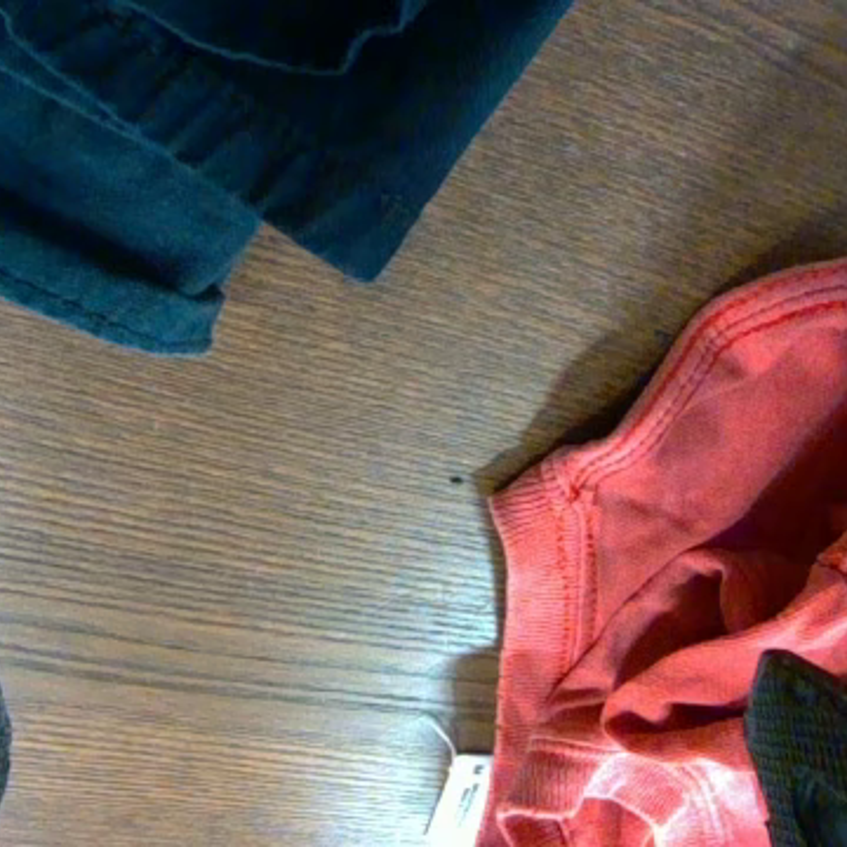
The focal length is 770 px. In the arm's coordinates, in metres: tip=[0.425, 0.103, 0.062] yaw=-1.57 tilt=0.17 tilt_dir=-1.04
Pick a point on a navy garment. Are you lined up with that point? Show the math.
Navy garment: at (43, 144)
Going straight down, the gripper lands at: (331, 464)
Gap right in the picture: about -0.040 m
Gap up in the picture: about 0.064 m
Picture right, in the arm's axes = (cos(yaw), sin(yaw)) = (cos(-1.57), sin(-1.57)) = (0.001, -1.000)
Picture up, in the arm's axes = (-sin(yaw), cos(yaw)) = (1.000, 0.001)
Move = gap right * picture right + gap up * picture up = -0.040 * (0.001, -1.000) + 0.064 * (1.000, 0.001) = (0.064, 0.040) m
Goal = tip + move = (0.425, 0.103) + (0.064, 0.040) = (0.489, 0.143) m
Length of the move = sqrt(0.064^2 + 0.040^2) = 0.075 m
Lined up (within 0.02 m)? 0.075 >= 0.02, so no
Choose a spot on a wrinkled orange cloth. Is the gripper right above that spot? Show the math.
Wrinkled orange cloth: at (817, 485)
Going straight down, the gripper lands at: (331, 464)
Gap right in the picture: about 0.105 m
Gap up in the picture: about -0.005 m
Picture right, in the arm's axes = (cos(yaw), sin(yaw)) = (cos(-1.57), sin(-1.57)) = (0.001, -1.000)
Picture up, in the arm's axes = (-sin(yaw), cos(yaw)) = (1.000, 0.001)
Move = gap right * picture right + gap up * picture up = 0.105 * (0.001, -1.000) + (-0.005) * (1.000, 0.001) = (-0.005, -0.105) m
Goal = tip + move = (0.425, 0.103) + (-0.005, -0.105) = (0.420, -0.002) m
Length of the move = sqrt((-0.005)^2 + (-0.105)^2) = 0.105 m
Lined up (within 0.02 m)? 0.105 >= 0.02, so no
